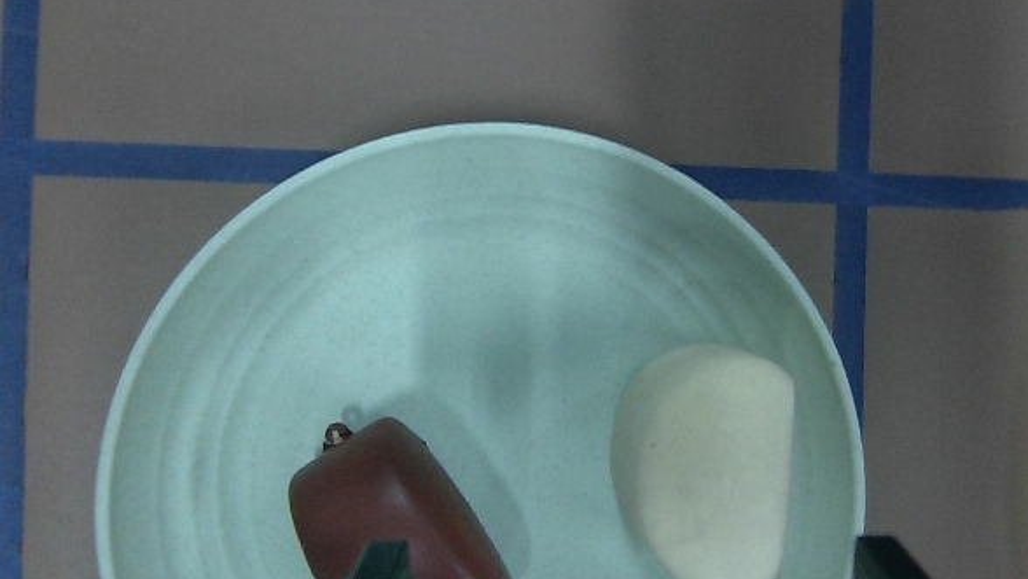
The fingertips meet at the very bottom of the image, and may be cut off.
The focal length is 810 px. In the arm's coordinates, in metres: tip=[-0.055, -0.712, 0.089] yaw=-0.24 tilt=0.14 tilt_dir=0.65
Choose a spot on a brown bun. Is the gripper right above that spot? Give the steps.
Brown bun: at (394, 525)
Spot straight below the gripper: (585, 472)
Error right in the image ≈ -0.051 m
Error up in the image ≈ -0.003 m
Image right, in the arm's axes = (cos(yaw), sin(yaw)) = (cos(-0.24), sin(-0.24)) = (0.971, -0.238)
Image up, in the arm's axes = (-sin(yaw), cos(yaw)) = (0.238, 0.971)
Move = error right × image right + error up × image up = -0.051 × (0.971, -0.238) + (-0.003) × (0.238, 0.971) = (-0.050, 0.009) m
Goal = tip + move = (-0.055, -0.712) + (-0.050, 0.009) = (-0.105, -0.703) m
Length of the move = √((-0.050)² + 0.009²) = 0.051 m
Lined up (within 0.02 m)? 0.051 ≥ 0.02, so no
